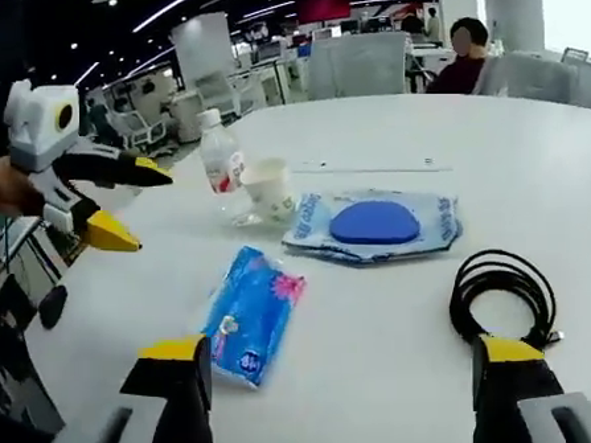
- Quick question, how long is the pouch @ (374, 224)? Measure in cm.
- I make the pouch @ (374, 224) about 21.4 centimetres.
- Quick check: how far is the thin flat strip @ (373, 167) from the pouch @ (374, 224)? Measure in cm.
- My estimate is 19.1 centimetres.
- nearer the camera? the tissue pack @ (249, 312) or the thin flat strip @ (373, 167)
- The tissue pack is in front.
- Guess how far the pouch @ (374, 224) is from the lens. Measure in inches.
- The camera is 14.0 inches from the pouch @ (374, 224).
